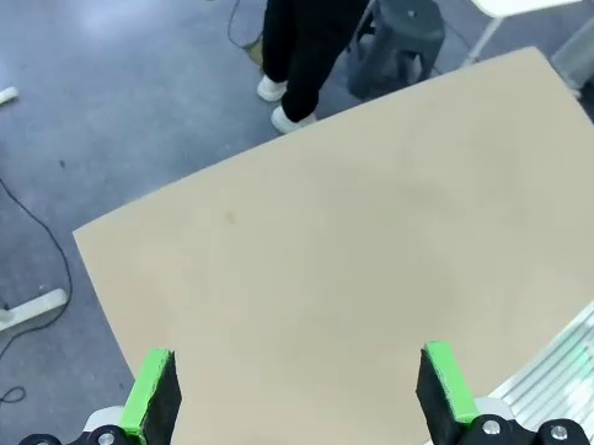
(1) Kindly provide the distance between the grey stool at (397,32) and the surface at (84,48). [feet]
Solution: 4.7
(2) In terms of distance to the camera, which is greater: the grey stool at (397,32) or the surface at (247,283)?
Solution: grey stool at (397,32)
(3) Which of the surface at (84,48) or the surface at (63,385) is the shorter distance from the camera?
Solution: surface at (63,385)
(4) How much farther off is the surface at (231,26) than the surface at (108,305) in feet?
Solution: 4.3
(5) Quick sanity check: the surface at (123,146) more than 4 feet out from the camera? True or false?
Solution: True.
